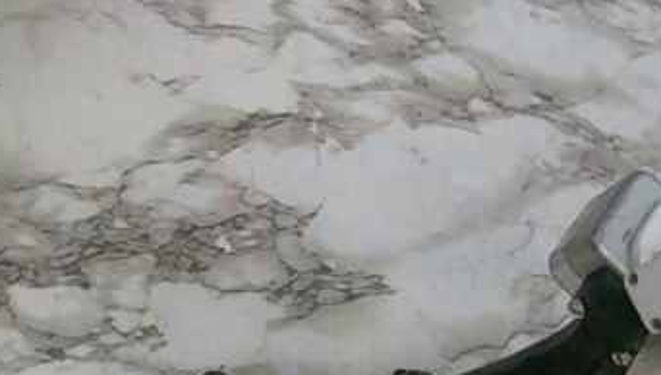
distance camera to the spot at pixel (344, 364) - 40.1 centimeters.
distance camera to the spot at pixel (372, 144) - 46.1 centimeters.
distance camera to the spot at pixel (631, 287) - 23.3 centimeters.
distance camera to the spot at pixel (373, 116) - 47.0 centimeters.
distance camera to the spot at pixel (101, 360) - 35.8 centimeters.
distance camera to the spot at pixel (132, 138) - 40.7 centimeters.
